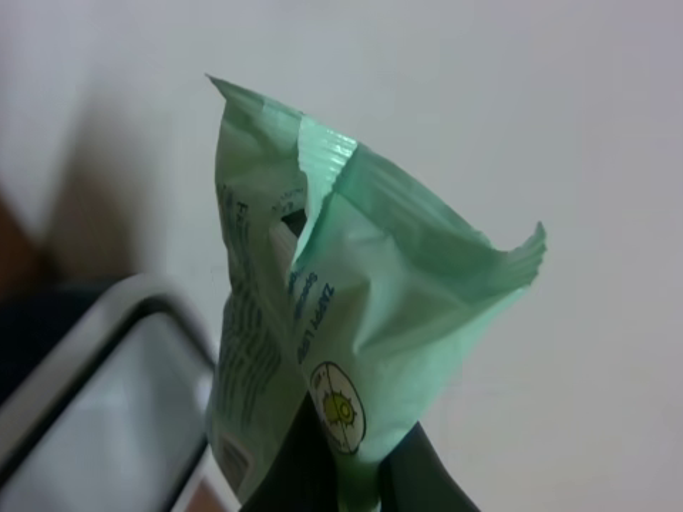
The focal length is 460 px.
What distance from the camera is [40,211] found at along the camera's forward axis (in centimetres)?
21.2

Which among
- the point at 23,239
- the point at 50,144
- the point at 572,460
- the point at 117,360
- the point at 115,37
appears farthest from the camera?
the point at 572,460

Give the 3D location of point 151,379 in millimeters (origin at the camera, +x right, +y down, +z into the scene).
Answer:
(-62, 40, 152)

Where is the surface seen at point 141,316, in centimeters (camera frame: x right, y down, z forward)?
(-6.6, 2.0, 15.3)

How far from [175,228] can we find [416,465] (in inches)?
6.92

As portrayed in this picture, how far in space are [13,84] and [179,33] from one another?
0.073 meters

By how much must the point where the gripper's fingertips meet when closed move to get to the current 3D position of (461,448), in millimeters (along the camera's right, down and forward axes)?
(73, 84, 187)

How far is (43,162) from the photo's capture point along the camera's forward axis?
0.198 m

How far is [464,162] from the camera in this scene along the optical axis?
190 millimetres

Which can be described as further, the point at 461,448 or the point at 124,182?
the point at 461,448

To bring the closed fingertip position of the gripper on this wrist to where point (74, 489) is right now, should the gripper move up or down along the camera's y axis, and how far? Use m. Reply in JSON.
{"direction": "down", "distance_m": 0.035}

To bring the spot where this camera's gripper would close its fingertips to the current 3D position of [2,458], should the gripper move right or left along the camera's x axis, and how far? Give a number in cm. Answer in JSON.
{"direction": "left", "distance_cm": 8.6}

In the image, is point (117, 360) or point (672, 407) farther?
point (672, 407)

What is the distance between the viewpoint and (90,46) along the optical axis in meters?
0.170

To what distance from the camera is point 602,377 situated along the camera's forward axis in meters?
0.243

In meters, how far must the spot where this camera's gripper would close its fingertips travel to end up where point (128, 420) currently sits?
0.088

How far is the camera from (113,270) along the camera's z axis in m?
0.226

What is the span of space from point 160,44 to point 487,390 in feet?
0.743

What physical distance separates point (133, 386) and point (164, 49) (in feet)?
0.392

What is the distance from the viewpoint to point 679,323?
22.9 centimetres

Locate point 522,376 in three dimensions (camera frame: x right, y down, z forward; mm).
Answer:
(97, 64, 245)

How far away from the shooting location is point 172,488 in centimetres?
16.6

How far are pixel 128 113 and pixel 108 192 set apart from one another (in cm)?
4.1

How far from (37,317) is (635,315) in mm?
255

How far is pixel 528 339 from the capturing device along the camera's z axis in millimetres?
233

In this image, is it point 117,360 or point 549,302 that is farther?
point 549,302

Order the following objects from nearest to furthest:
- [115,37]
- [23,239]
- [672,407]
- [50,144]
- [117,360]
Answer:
[117,360] < [115,37] < [50,144] < [23,239] < [672,407]
